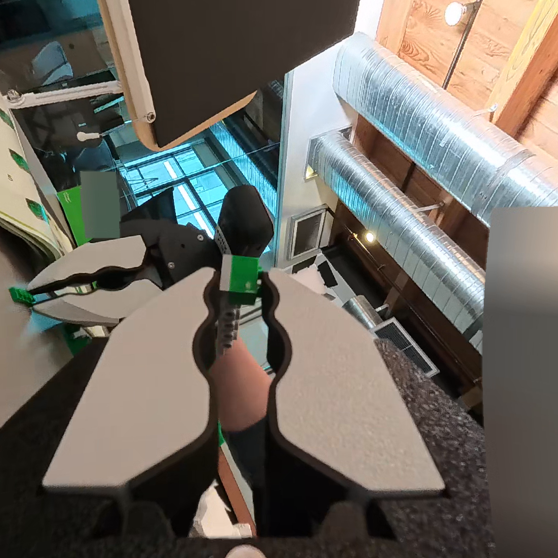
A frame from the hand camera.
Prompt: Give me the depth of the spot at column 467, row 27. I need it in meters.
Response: 2.88 metres

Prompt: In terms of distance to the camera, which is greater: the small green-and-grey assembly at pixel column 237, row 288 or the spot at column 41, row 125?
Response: The spot at column 41, row 125

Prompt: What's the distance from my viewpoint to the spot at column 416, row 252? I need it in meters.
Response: 3.15 metres

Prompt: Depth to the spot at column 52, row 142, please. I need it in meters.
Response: 3.19 metres

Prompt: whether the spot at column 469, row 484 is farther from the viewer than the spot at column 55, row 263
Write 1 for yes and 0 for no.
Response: 0

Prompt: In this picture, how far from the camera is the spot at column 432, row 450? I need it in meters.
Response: 0.07 metres

